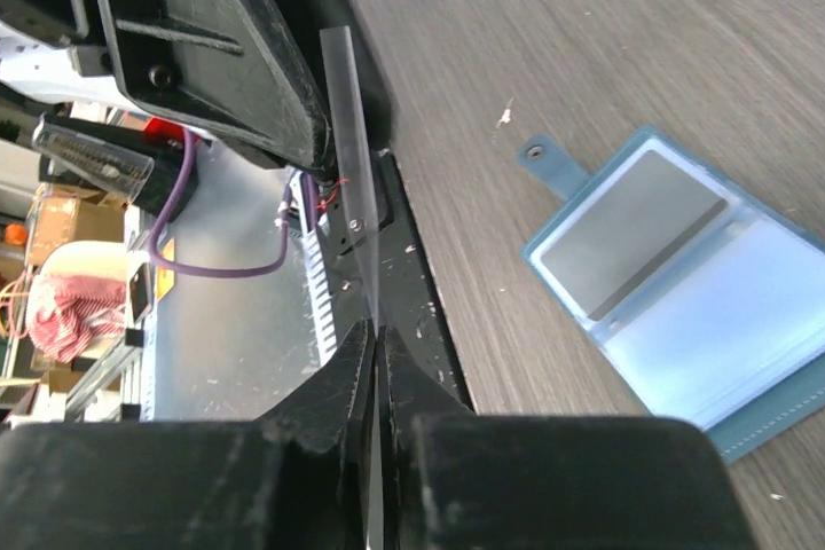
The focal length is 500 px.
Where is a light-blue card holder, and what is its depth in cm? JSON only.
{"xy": [716, 303], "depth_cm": 22.4}
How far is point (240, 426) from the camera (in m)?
0.03
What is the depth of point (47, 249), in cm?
289.0
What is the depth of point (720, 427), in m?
0.21
